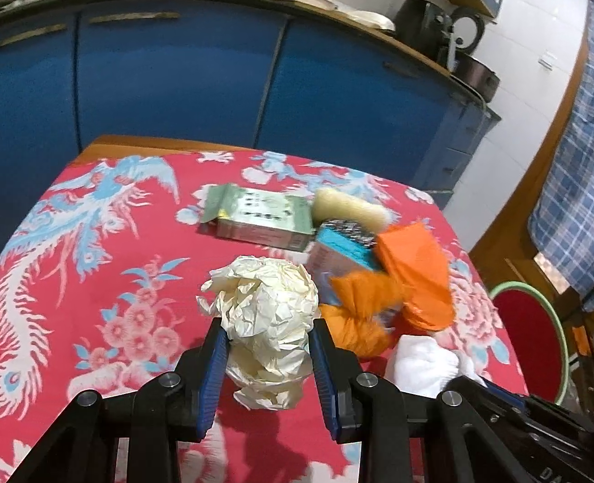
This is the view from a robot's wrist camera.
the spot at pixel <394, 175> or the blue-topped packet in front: blue-topped packet
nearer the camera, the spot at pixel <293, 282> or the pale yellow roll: spot at pixel <293, 282>
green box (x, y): <260, 216>
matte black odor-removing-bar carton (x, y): Not in this picture
